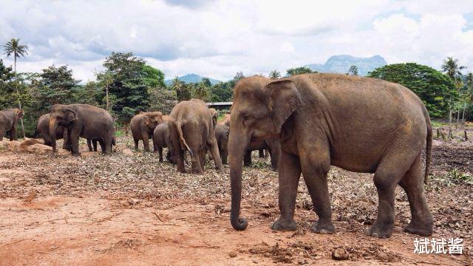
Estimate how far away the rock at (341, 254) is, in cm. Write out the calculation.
Edge pixels: (331, 254), (349, 254)
Actual size ≈ 23.2 cm
Size in pixels = 349 − 331 = 18 px
Focal length ≈ 410 px
Depth = focal length × actual size ÷ size in pixels = 410 × 23.2 ÷ 18 = 528.4 cm
